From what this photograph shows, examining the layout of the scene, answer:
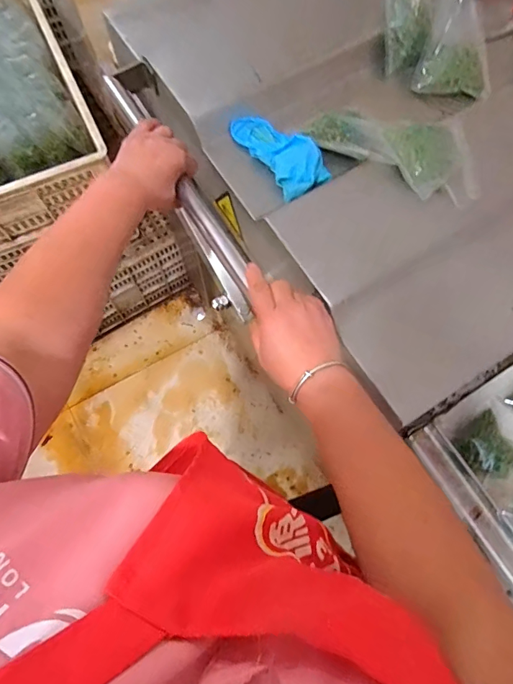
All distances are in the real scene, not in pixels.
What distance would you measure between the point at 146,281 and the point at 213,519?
1179mm

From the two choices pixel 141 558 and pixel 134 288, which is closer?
pixel 141 558

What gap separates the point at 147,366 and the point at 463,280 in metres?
1.127

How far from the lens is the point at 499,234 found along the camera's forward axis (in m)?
0.521

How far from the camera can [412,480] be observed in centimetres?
33.4

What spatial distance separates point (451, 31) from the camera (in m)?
0.575

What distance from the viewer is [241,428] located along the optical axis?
53.58 inches

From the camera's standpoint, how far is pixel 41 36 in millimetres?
1023

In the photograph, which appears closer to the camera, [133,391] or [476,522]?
[476,522]

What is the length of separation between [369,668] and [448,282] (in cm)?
40.7

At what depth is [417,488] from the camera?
1.082 feet

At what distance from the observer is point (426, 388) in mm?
465

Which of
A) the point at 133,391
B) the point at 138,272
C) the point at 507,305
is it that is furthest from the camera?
the point at 133,391

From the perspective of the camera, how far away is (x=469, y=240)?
1.694 feet

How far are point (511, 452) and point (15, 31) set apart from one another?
137.1 cm

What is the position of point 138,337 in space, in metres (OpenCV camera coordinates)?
(-0.393, -0.013, 1.476)

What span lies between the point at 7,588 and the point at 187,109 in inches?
20.77

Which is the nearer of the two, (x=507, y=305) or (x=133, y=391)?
(x=507, y=305)

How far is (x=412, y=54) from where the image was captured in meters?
0.580

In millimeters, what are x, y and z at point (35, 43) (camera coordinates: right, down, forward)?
(-515, -694, 1034)

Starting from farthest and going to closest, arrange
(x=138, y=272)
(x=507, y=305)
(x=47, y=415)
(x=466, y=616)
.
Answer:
(x=138, y=272) → (x=507, y=305) → (x=47, y=415) → (x=466, y=616)

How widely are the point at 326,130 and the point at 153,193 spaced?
21.6 cm

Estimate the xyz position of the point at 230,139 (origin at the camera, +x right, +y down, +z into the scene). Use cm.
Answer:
(-3.2, -25.2, 55.2)
